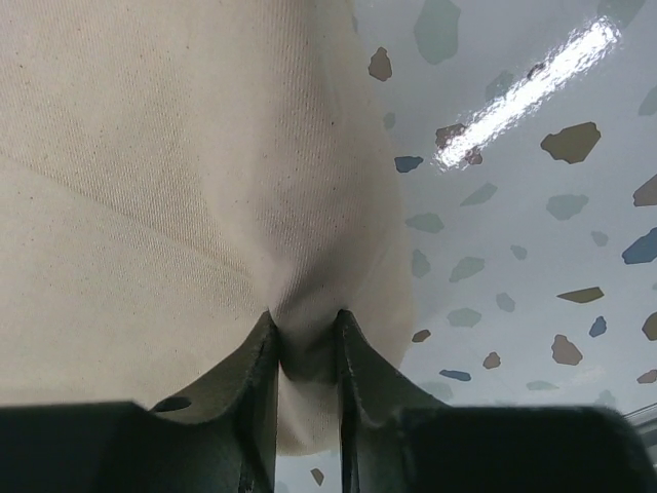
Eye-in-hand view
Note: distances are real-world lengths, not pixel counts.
The spot at pixel column 63, row 478 and the spot at pixel column 359, row 355 sit about 74 millimetres from each other.
Relative to the camera, the spot at pixel column 208, row 338 sits at a depth of 206 millimetres.
The camera is separated from the spot at pixel column 137, row 27 by 143 millimetres.
The depth of the spot at pixel column 321, row 75 is 134 millimetres.
The depth at the spot at pixel column 420, row 33 is 138 millimetres.
The difference in camera distance, the spot at pixel column 323, row 189 minus the spot at pixel column 63, row 478, is 111 millimetres.
Looking through the camera, the spot at pixel column 359, row 355 is about 99 millimetres away.
